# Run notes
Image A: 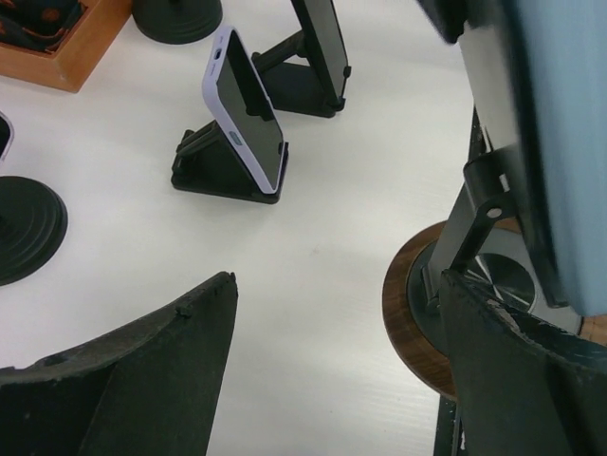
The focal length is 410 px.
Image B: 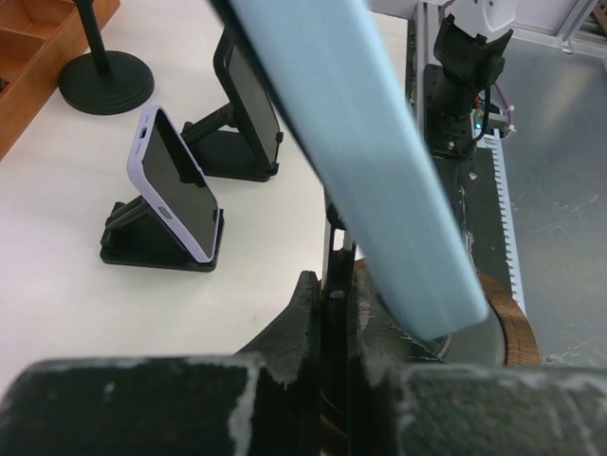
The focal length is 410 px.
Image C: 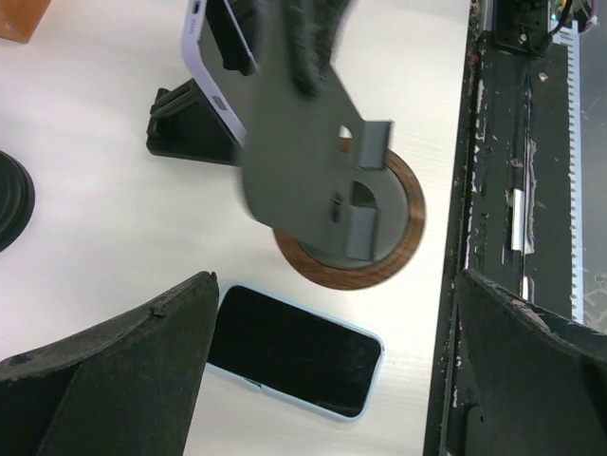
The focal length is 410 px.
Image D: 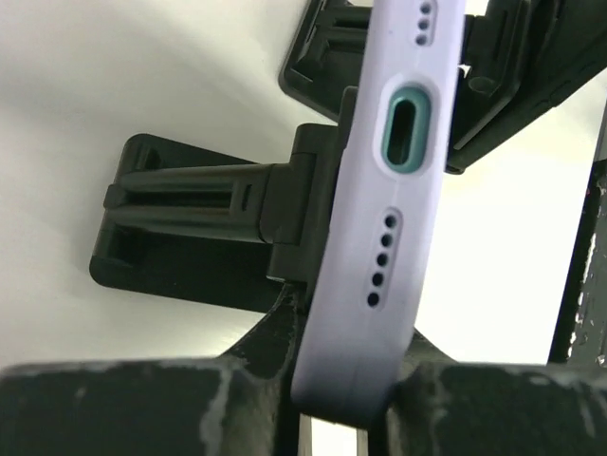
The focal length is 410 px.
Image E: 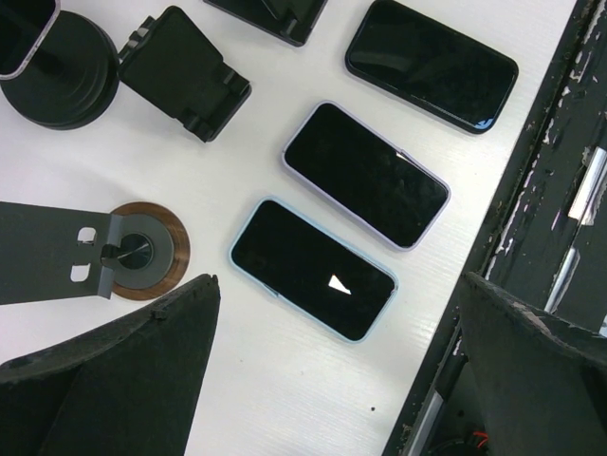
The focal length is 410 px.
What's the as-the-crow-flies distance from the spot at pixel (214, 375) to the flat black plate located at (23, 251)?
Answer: 19.3 centimetres
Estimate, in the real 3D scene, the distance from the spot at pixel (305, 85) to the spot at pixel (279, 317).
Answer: 22.0 centimetres
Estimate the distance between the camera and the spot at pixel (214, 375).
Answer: 39.6 centimetres
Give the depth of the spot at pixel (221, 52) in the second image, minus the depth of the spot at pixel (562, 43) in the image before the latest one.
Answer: 23.1 centimetres
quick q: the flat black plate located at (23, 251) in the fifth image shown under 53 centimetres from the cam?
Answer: Yes
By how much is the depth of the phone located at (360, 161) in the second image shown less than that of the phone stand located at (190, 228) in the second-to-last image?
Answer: 9.5 centimetres
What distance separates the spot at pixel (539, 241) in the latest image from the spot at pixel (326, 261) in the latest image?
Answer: 19.7 centimetres
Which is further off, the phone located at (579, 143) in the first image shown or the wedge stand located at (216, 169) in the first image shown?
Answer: The wedge stand
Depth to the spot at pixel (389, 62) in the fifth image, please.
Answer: 37.1 centimetres
